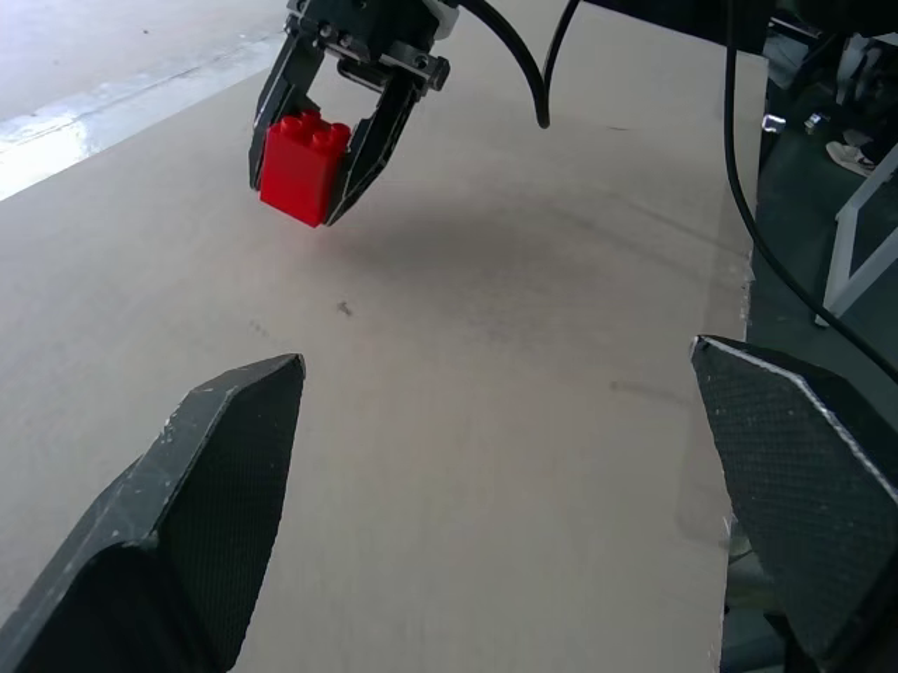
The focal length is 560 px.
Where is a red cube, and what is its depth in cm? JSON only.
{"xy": [306, 167], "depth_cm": 25.7}
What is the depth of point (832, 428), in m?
0.065
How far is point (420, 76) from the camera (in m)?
0.255
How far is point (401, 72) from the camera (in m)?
0.254
